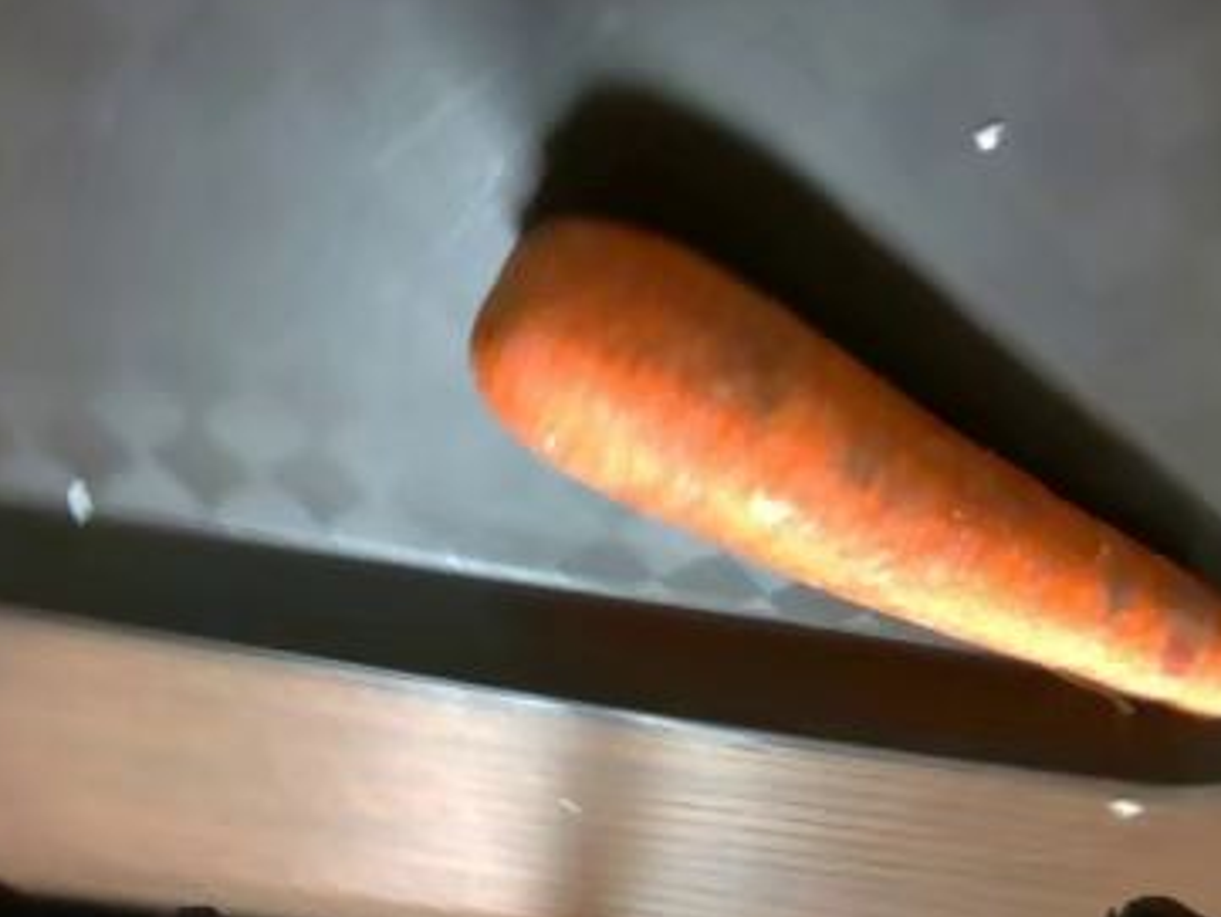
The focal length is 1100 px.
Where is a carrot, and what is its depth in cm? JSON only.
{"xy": [657, 380], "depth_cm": 11.9}
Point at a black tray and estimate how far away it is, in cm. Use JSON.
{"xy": [59, 225], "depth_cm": 13.9}
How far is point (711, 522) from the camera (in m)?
0.131
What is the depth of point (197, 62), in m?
0.123
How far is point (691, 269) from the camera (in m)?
0.123
